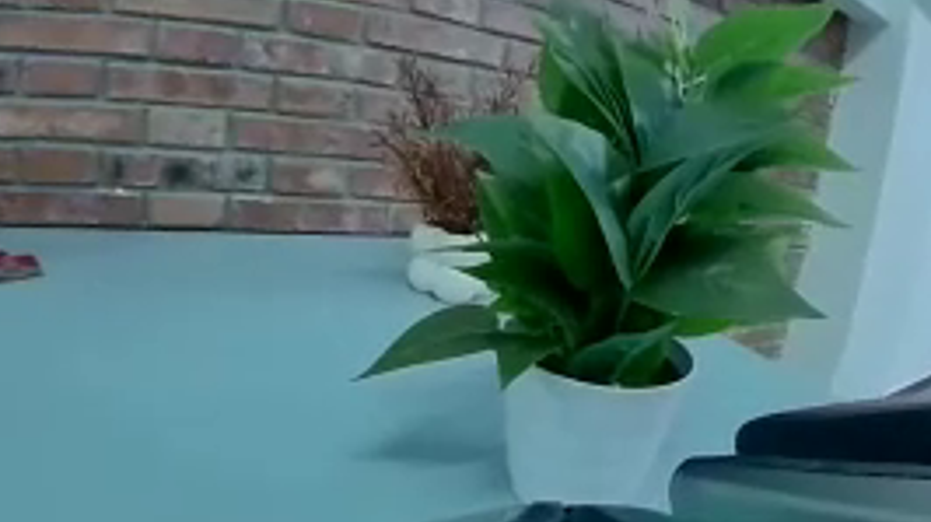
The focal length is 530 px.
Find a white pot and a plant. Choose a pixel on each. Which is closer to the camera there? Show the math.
White pot: at (582, 446), depth ≈ 25.0 cm
Plant: at (432, 166), depth ≈ 53.0 cm
Comparison: 25.0 < 53.0
Answer: white pot
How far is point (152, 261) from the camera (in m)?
0.517
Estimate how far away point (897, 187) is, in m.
1.222
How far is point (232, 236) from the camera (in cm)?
65.7
